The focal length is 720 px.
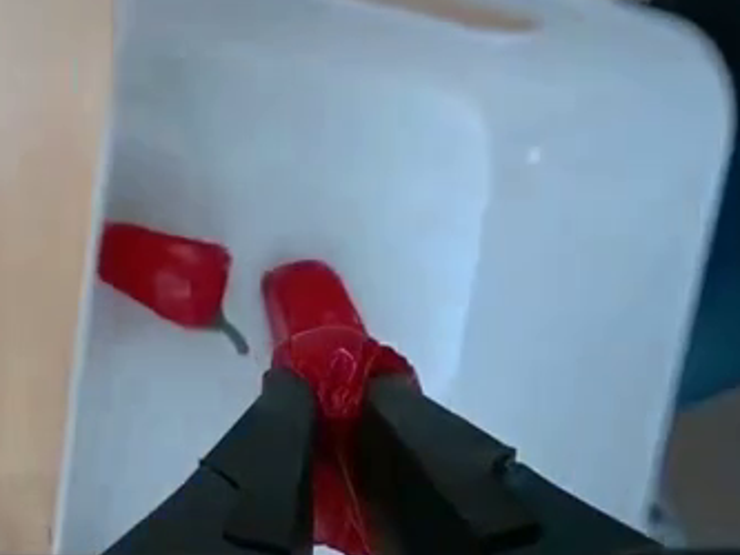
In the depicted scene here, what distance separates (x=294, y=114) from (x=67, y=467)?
130 mm

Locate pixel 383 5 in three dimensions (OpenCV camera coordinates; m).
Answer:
(0.004, -0.088, 0.236)

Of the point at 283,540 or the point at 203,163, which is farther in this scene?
the point at 203,163

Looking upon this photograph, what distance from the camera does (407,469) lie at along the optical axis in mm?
76

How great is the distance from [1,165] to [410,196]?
13.0 cm

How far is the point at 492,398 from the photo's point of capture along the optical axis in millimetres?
256

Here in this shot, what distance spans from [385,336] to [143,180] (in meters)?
0.10

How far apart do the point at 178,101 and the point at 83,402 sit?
96 millimetres

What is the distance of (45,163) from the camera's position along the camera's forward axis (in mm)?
195

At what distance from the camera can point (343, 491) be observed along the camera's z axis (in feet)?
0.33

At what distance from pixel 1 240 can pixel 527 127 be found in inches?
6.97

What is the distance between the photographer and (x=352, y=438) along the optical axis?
0.10 meters

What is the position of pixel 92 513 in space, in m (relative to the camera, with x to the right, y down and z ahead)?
(-0.087, 0.075, 0.216)

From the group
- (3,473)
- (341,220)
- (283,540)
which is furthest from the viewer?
(341,220)

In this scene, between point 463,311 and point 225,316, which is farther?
point 463,311

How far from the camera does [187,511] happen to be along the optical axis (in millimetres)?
62

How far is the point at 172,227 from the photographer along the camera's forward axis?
8.44 inches

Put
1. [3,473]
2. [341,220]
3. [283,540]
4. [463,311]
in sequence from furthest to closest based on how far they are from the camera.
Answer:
[463,311] > [341,220] > [3,473] > [283,540]

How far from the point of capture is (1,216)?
192 millimetres

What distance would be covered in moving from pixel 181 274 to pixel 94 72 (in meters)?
0.06

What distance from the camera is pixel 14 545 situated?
0.676ft

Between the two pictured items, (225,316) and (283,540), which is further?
(225,316)

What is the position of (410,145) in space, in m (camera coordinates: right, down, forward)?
(0.012, -0.044, 0.246)
